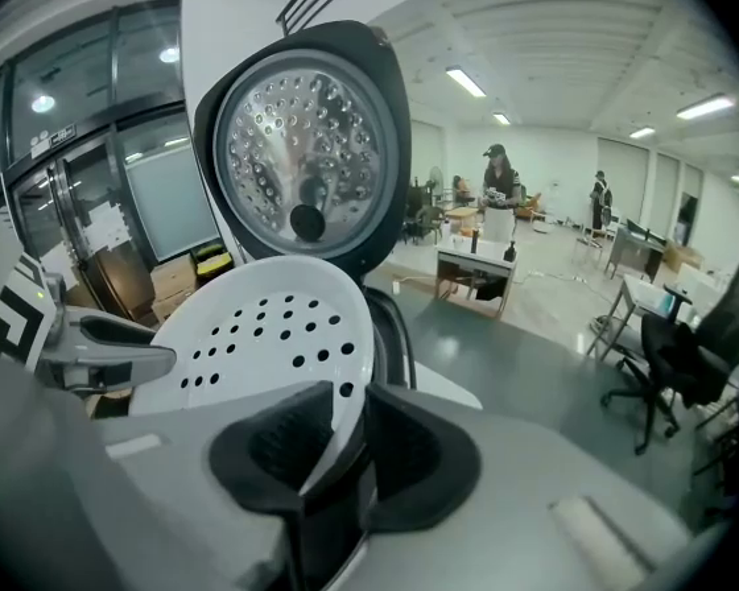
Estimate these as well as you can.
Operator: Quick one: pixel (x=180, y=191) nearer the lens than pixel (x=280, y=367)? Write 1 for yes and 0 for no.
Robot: 0
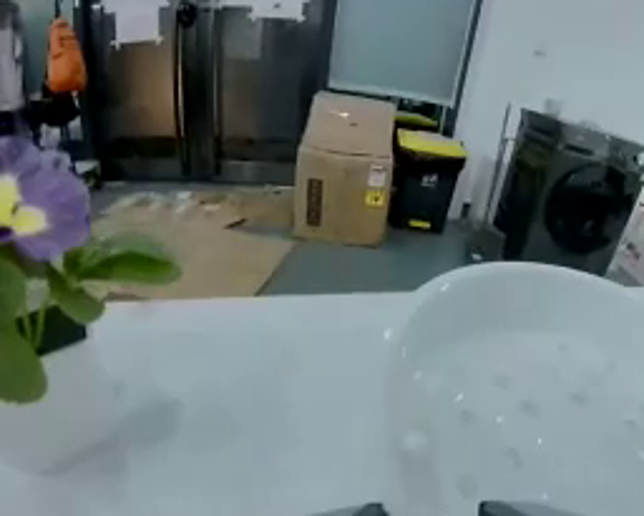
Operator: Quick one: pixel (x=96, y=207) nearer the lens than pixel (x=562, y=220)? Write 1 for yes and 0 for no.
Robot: 0
